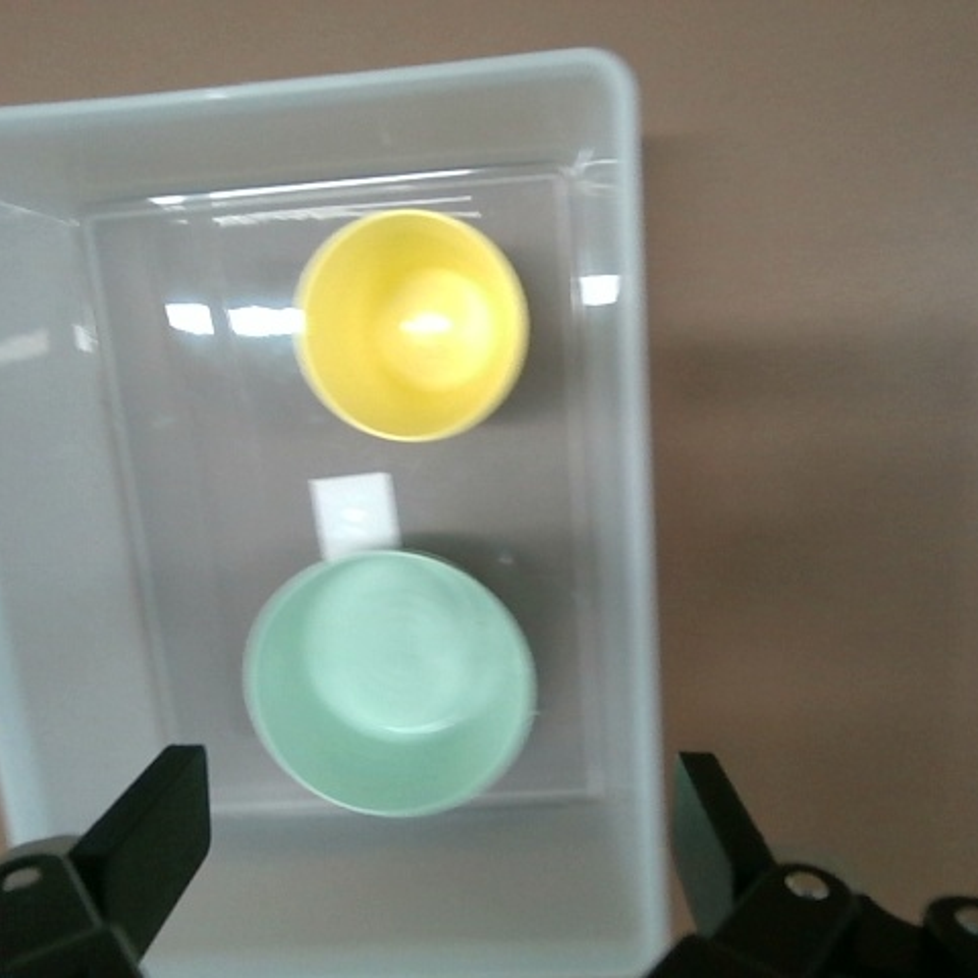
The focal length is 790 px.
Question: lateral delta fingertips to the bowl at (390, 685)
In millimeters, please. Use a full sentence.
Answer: Measured sideways from the fingers, the position of the bowl at (390, 685) is 40 millimeters to the left.

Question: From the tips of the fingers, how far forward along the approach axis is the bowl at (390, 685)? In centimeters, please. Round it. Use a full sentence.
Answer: The along-axis distance from the fingertips to the bowl at (390, 685) works out to 22 centimeters.

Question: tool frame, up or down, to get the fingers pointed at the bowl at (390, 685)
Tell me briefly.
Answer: The gripper should go down.

